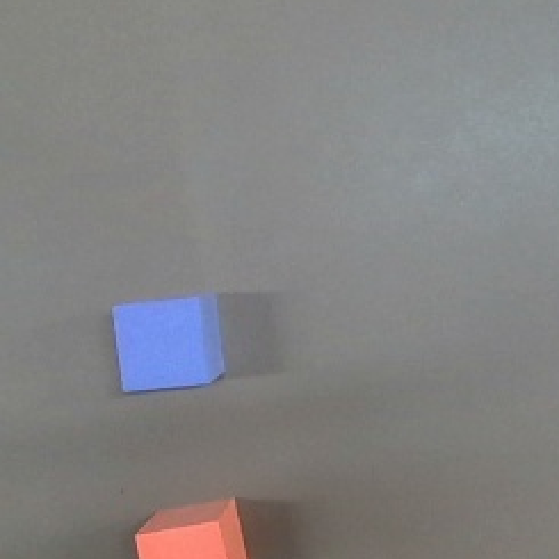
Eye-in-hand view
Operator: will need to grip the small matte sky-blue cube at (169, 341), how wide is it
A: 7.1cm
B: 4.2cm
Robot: A
